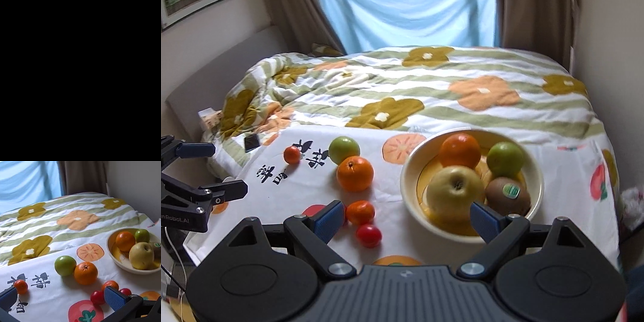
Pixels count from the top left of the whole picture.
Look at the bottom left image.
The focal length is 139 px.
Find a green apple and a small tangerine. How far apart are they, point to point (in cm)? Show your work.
Green apple: at (64, 265), depth ≈ 34.1 cm
Small tangerine: at (21, 286), depth ≈ 33.3 cm
Offset across the image ≈ 12.1 cm
Depth offset = 34.1 − 33.3 = 0.8 cm
Straight-line distance = √(offset across the image² + depth offset²) = √(12.1² + 0.8²) = 12.1 cm
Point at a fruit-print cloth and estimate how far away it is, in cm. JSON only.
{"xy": [51, 302], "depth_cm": 31.5}
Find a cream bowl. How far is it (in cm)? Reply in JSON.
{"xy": [109, 249], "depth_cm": 37.5}
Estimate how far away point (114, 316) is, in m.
0.070
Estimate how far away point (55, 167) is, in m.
1.381
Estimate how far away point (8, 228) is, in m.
1.056
